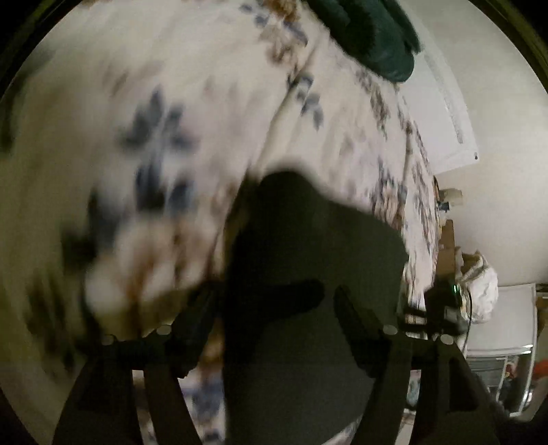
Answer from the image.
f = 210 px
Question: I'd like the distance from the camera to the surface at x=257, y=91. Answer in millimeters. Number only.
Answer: 151

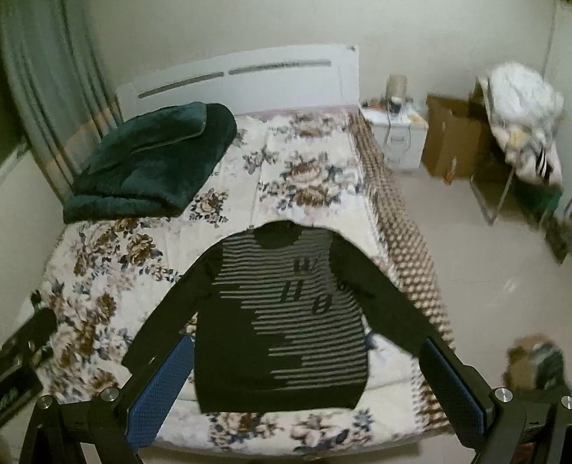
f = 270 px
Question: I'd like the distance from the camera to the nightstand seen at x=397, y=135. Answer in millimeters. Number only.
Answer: 1562

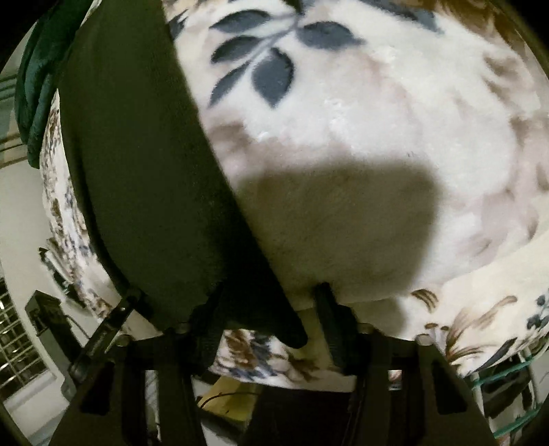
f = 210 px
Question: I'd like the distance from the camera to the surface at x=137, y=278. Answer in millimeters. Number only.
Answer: 160

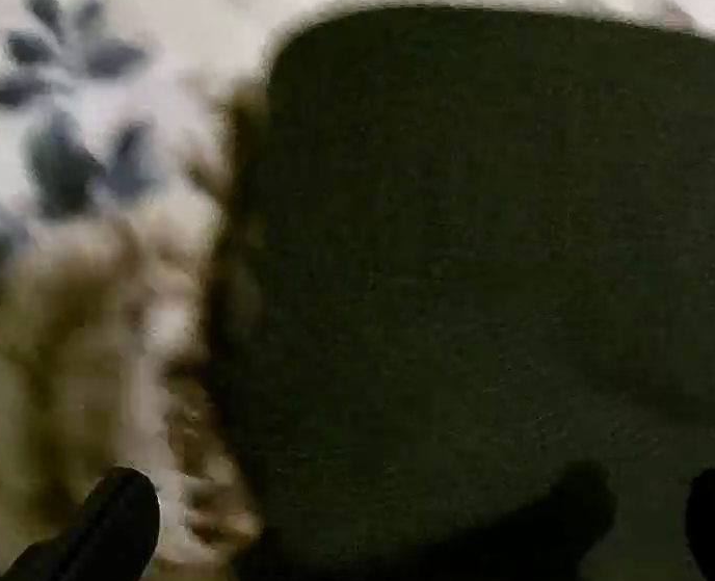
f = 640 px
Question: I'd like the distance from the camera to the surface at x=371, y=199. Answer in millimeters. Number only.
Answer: 155

